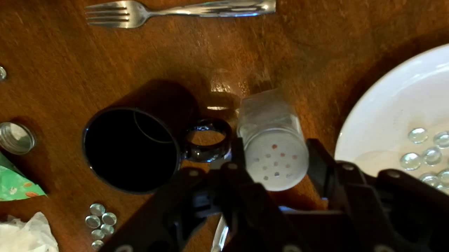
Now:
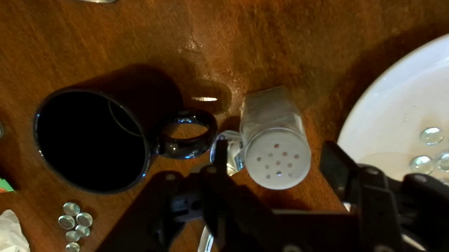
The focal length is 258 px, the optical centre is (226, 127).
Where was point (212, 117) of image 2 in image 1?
[228, 125]
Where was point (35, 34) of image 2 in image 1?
[68, 55]
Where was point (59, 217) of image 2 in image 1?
[86, 218]
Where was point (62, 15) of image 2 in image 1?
[92, 39]
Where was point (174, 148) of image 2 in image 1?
[198, 153]
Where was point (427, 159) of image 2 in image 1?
[415, 156]
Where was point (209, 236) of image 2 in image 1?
[224, 230]
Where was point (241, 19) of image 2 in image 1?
[251, 39]
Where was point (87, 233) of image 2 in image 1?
[112, 231]
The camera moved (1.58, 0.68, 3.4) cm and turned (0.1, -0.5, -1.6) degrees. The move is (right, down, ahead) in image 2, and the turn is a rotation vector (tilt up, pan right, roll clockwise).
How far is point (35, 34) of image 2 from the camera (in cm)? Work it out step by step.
Match in image 1: (68, 55)
Lens distortion: small
Without the rotation = (68, 55) rotated by (-0.1, 0.5, 1.6) degrees = (73, 52)
Parallax in x = 73 - 35 = 38 px
Pixels from centre = 73 - 226 = -153 px
Depth = (focal length · move right - pixels from centre · move ahead) / parallax = (258 · 1.58 - (-153) · 3.4) / 38 = (407.64 - (-520.2)) / 38 = 927.84 / 38 = 24.4 cm
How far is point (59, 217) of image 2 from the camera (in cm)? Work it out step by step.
Match in image 1: (86, 218)
Lens distortion: small
Without the rotation = (86, 218) rotated by (-0.1, 0.5, 1.6) degrees = (86, 214)
Parallax in x = 86 - 59 = 27 px
Pixels from centre = 86 - 226 = -140 px
Depth = (focal length · move right - pixels from centre · move ahead) / parallax = (258 · 1.58 - (-140) · 3.4) / 27 = (407.64 - (-476)) / 27 = 883.64 / 27 = 32.7 cm
